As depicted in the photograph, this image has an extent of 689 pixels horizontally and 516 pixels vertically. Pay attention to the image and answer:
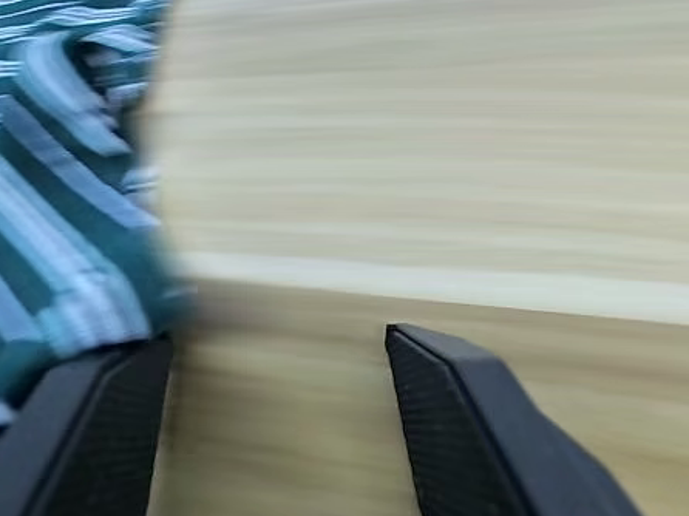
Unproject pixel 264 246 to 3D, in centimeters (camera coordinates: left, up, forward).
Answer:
(2.1, 0.3, 12.3)

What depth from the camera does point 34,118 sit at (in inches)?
5.62

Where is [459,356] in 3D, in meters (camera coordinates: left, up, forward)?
(-0.018, -0.016, 0.077)

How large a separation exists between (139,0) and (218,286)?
0.135m

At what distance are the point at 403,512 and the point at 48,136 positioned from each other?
144 mm

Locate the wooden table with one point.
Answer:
[499, 118]

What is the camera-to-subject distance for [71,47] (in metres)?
0.165

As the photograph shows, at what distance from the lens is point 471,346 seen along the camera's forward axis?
0.271ft

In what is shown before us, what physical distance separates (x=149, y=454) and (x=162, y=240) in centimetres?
6.6

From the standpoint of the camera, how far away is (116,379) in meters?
0.069

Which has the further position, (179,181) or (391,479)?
(179,181)

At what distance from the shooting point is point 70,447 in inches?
2.20

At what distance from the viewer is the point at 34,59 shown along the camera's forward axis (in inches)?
6.12

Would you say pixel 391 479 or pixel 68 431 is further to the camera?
pixel 391 479

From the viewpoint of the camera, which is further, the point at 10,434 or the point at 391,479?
the point at 391,479

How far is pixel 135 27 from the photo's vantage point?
0.570 ft

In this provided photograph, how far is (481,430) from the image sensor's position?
0.210ft

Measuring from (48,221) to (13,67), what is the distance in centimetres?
8.2
